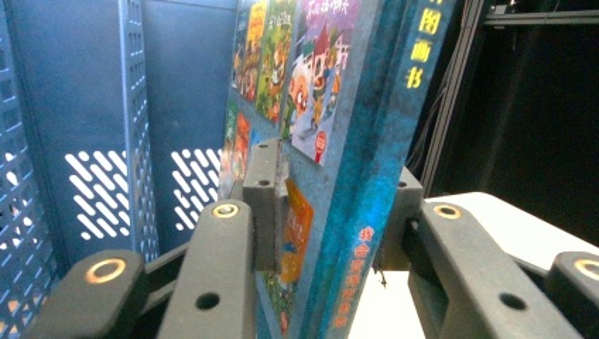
How far from the camera would you say the upright picture book at column 353, row 141 is in centimetres? Answer in a sentence.
It's about 6.7 centimetres away.

I want to know how far pixel column 506, row 27 is from the camera. Use centimetres. Answer in a sentence.
It's 122.8 centimetres away.

What's the depth of pixel column 60, row 208 in this frame in centimetres? Answer in a sentence.
It's roughly 26.9 centimetres from the lens.

Along the viewing direction, how far away is pixel column 65, row 72 in centimetres? Tell me briefly.
23.0 centimetres from the camera.

How long would a straight line from pixel column 506, row 27 to the upright picture book at column 353, row 141 be in centimetres? Tell me briefly.
Just about 153.4 centimetres.

Which is closest to the camera between pixel column 567, row 267 and pixel column 562, row 199? Answer in a sentence.
It's pixel column 567, row 267.

what depth is pixel column 526, row 24 at
Use centimetres. Tell me briefly.
Somewhere near 112.5 centimetres.

how far pixel column 65, row 72 from pixel column 584, row 119
Use centimetres. Tell me briefly.
Best guess: 146.1 centimetres.

